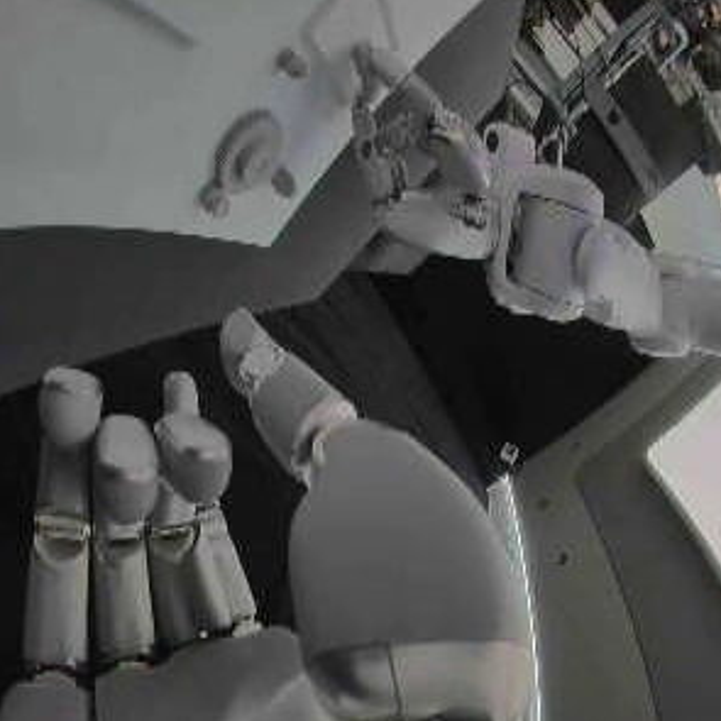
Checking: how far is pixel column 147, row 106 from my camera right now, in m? 0.142 m
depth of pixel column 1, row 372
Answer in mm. 148 mm
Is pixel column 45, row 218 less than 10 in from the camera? yep
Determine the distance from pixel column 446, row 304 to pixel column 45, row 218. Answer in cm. 350.7 cm
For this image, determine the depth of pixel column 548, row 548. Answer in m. 2.718 m
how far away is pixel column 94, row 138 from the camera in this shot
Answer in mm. 124 mm
